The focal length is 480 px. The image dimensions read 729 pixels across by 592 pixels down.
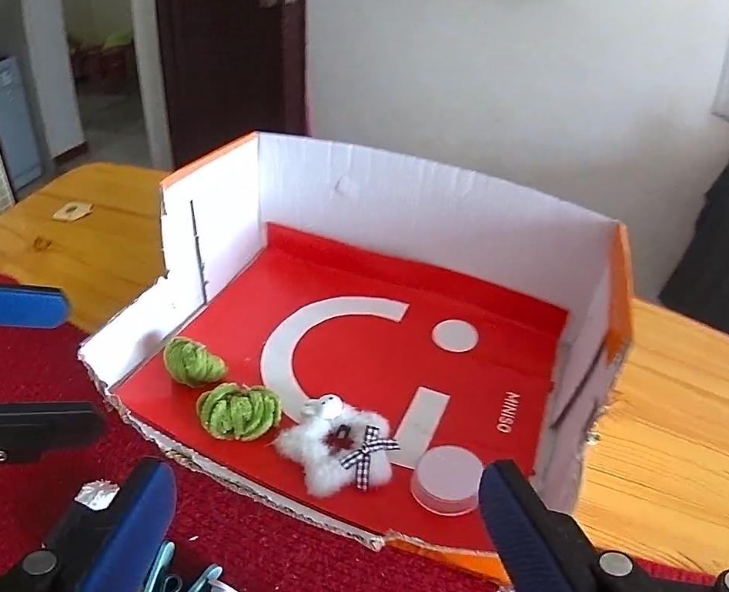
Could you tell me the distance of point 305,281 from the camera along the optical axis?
345 millimetres

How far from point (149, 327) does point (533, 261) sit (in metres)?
0.25

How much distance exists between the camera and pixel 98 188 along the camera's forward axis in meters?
0.48

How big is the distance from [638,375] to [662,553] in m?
0.14

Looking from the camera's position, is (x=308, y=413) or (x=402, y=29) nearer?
(x=308, y=413)

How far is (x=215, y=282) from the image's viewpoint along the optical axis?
323 mm

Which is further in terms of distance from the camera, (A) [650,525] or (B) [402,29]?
(B) [402,29]

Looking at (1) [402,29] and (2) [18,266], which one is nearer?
(2) [18,266]

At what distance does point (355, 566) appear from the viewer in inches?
7.66

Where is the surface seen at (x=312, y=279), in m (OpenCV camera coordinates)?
(-0.038, -0.012, 0.347)

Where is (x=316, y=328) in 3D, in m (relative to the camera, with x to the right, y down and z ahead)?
(-0.032, 0.021, 0.313)

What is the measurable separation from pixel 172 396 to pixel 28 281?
0.720 ft

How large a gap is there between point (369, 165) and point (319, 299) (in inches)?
3.92

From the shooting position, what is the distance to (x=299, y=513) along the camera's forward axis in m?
0.21

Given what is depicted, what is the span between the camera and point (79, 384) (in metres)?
0.26

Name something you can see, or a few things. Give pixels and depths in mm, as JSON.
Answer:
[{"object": "white plush sheep", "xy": [340, 453], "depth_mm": 227}, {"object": "cardboard box", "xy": [406, 188], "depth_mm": 313}, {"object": "white round lid", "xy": [448, 480], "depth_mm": 216}]

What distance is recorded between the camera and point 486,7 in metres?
1.02

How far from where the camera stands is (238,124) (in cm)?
132.4
